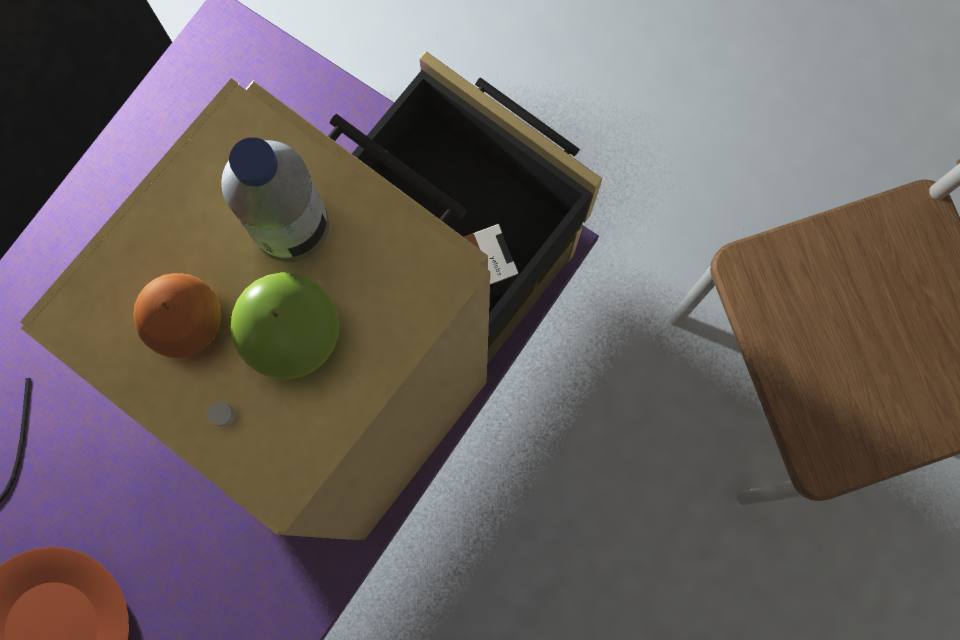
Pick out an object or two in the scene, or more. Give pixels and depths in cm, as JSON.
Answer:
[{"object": "bottle", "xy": [275, 199], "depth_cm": 77.6}]

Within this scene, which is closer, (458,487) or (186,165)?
(186,165)

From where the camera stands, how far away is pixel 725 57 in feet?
7.932

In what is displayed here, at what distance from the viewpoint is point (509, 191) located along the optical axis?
1.375 metres

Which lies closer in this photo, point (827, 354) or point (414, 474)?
point (414, 474)

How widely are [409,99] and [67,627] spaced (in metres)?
0.785

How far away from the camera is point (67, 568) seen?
1433 mm

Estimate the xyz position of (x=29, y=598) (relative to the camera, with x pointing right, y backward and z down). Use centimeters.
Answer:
(-56.9, -143.3, 35.2)

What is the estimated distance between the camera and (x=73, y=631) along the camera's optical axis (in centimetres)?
142.5

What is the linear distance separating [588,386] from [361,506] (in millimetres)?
1152

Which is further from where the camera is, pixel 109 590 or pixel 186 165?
pixel 109 590

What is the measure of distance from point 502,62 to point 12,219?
1.035 metres

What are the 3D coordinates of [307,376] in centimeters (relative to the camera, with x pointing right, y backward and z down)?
(-13.3, -87.8, 4.4)

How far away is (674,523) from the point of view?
2225 mm

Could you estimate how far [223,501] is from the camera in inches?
57.51

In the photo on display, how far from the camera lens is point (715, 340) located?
229.7 cm

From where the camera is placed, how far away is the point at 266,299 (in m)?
0.816

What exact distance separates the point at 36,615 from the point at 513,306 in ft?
2.367
